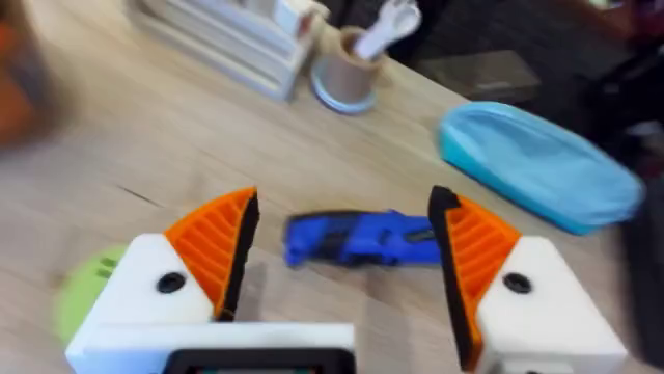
The true length of the light-blue pouch, not its pixel size, is twenty-four centimetres.
The light-blue pouch is approximately ten centimetres in width.
Comparing the blue screwdriver with the light-blue pouch, the object at greater depth is the light-blue pouch.
